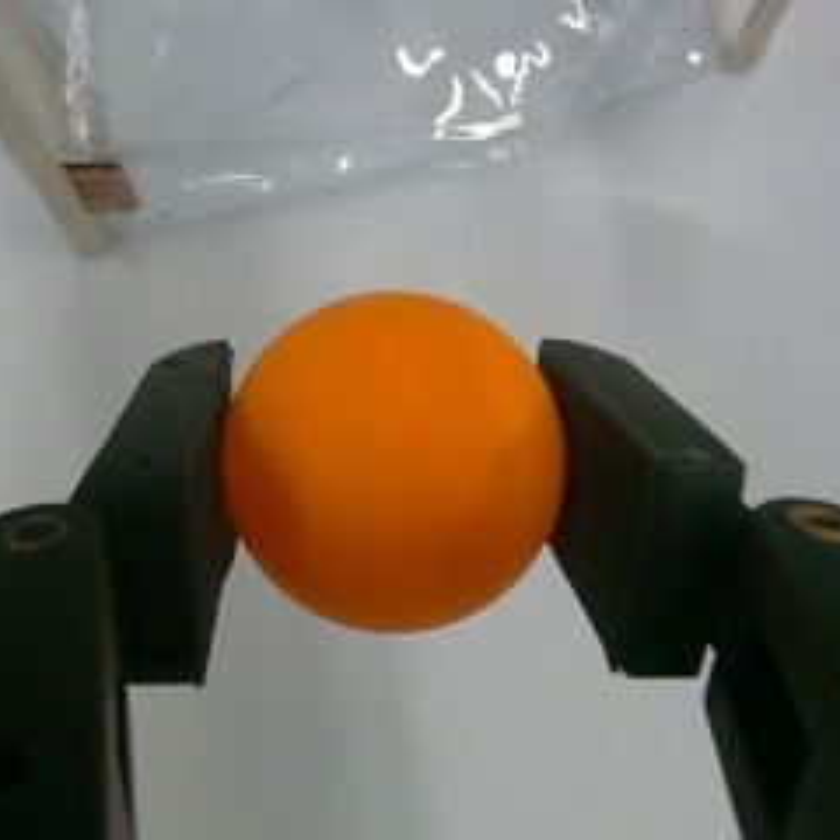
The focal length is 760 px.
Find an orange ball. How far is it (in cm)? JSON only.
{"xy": [390, 432], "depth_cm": 8.8}
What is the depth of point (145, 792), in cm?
27.1
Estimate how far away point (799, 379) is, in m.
0.26
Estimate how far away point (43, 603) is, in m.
0.06
